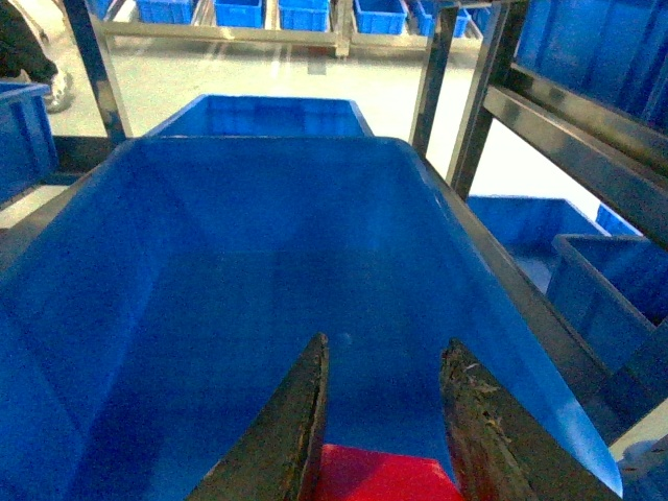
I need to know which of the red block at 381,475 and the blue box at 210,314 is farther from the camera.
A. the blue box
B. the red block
A
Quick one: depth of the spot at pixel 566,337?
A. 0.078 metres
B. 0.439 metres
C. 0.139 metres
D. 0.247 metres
B
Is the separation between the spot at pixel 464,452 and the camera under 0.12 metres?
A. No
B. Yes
B
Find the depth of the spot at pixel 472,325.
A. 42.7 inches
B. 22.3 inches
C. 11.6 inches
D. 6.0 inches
C
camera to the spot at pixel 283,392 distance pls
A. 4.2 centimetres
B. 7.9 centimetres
B
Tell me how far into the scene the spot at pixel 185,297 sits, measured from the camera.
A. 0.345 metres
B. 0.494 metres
B
